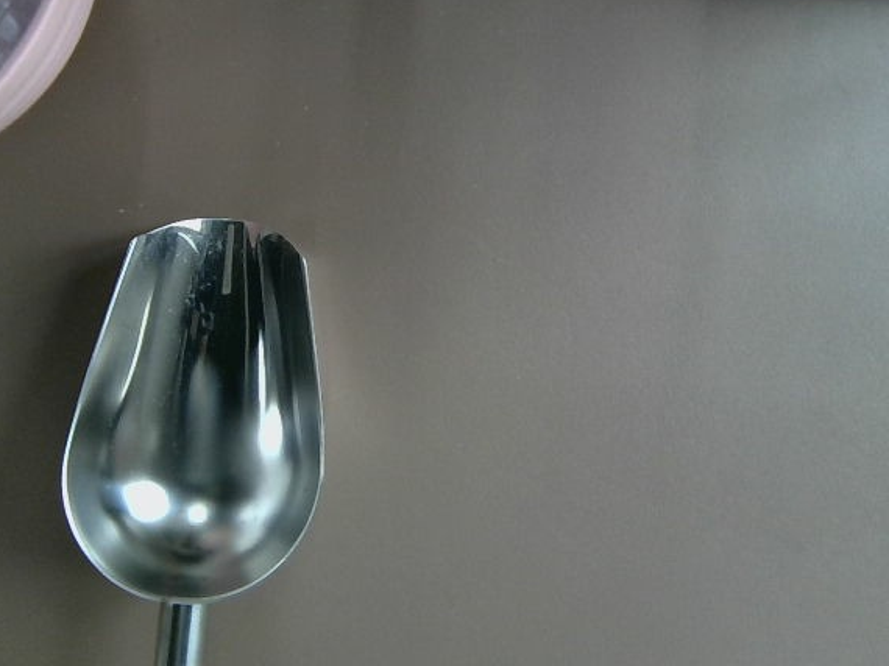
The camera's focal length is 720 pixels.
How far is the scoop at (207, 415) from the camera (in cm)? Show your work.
Physical size ≈ 15.1 cm
Edges: (155, 599), (261, 229)
Size in pixels = √((261 − 155)² + (599 − 229)²) = 385 px
Distance = focal length × physical size / size in pixels = 720 × 15.1 / 385 = 28.2 cm
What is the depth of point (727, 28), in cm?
32.1
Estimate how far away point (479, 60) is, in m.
0.32
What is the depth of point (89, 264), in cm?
30.9
